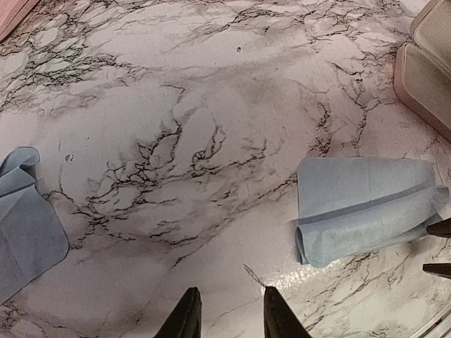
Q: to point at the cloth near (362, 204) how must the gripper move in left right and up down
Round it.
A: 9 cm right; 1 cm up
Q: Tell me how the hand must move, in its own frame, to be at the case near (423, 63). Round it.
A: 19 cm right; 12 cm up; 13 cm forward
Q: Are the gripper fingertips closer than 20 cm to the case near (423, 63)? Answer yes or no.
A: No
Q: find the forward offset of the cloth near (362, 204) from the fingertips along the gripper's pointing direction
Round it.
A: About 6 cm
